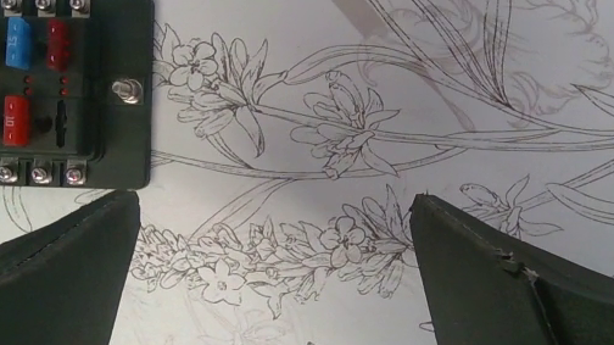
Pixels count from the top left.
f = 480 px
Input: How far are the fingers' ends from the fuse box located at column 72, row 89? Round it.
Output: 10 cm.
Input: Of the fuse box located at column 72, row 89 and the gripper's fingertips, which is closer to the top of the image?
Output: The fuse box located at column 72, row 89.
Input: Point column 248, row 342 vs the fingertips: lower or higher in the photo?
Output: Lower.
